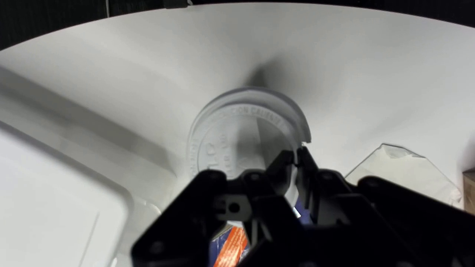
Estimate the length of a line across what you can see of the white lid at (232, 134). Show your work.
Real size ≈ 8.8 cm
Edges: (187, 148), (302, 113)
Apparent size = √((302 − 187)² + (148 − 113)²) = 120 px
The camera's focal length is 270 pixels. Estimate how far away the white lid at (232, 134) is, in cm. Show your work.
Depth = focal length × real size ÷ apparent size = 270 × 8.8 ÷ 120 = 19.8 cm
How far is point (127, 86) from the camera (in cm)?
33.9
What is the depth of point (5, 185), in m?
0.25
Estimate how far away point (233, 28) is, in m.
0.32
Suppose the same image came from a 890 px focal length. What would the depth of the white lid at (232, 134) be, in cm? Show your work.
Depth = focal length × real size ÷ apparent size = 890 × 8.8 ÷ 120 = 65.3 cm
